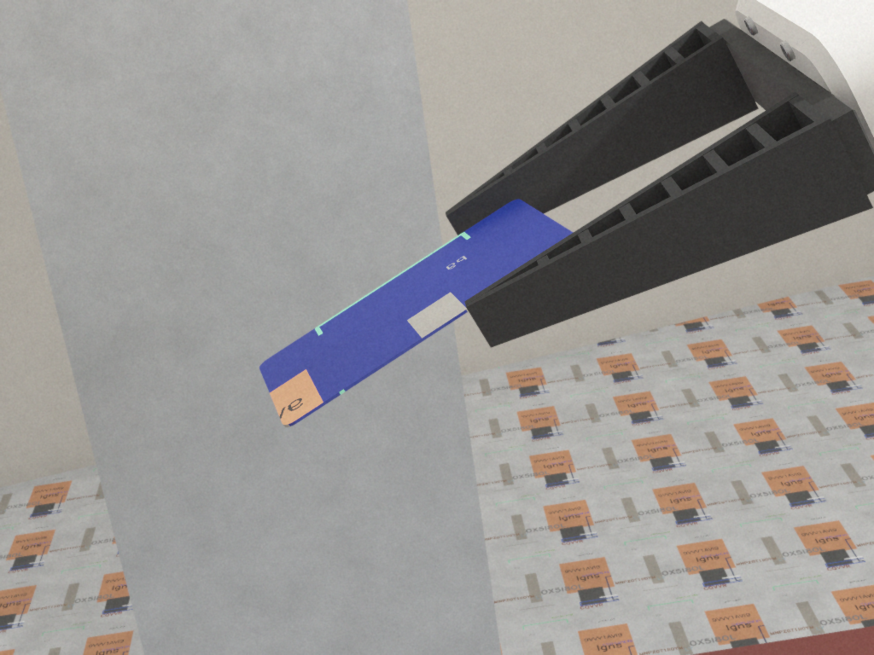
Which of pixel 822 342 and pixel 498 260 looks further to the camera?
pixel 822 342

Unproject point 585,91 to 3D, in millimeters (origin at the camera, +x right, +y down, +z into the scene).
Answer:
(295, -468, 2935)

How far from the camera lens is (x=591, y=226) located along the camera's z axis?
1.123 feet

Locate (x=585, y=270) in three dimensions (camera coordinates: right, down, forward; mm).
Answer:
(34, -13, 337)

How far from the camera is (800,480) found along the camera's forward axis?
2.495m

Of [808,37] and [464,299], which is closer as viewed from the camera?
[808,37]

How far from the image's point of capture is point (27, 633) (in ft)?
7.827

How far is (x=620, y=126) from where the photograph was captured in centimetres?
40.8

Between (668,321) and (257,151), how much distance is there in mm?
1684

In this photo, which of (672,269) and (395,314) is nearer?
(672,269)

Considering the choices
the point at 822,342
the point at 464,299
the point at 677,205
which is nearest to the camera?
the point at 677,205

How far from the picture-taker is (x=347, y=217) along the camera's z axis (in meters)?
1.676

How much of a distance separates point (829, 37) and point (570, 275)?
0.078 metres

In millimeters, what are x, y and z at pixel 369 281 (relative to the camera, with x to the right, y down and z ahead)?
(-78, -53, 1707)

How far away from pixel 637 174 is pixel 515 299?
8.951 feet

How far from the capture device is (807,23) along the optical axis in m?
0.343

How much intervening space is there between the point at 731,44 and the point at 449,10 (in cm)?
246.5

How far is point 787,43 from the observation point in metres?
0.349

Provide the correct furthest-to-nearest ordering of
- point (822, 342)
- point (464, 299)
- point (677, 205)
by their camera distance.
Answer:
1. point (822, 342)
2. point (464, 299)
3. point (677, 205)

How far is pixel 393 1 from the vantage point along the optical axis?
158.8 centimetres

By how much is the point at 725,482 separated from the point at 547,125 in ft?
2.719

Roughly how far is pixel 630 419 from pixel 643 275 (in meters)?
2.480

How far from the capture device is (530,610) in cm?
225.0
